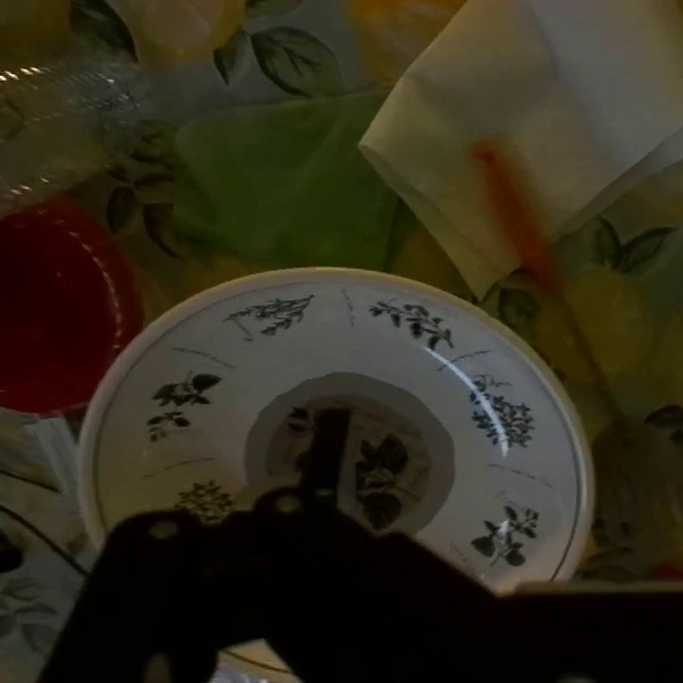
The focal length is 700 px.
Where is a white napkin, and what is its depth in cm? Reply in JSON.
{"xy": [618, 66], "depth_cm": 38.3}
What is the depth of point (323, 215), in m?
0.43
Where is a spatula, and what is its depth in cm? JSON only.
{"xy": [516, 216], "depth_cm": 41.8}
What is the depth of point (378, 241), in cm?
43.5
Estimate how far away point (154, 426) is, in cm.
44.5
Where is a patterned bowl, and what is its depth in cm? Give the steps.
Pixel: (334, 326)
Edges: (95, 395), (588, 446)
Size in pixels = sqrt((588 - 95)**2 + (446 - 395)**2) = 496 px
True size ~ 29.1 cm
Depth = focal length * true size / size in pixels = 700 * 29.1 / 496 = 41.1 cm
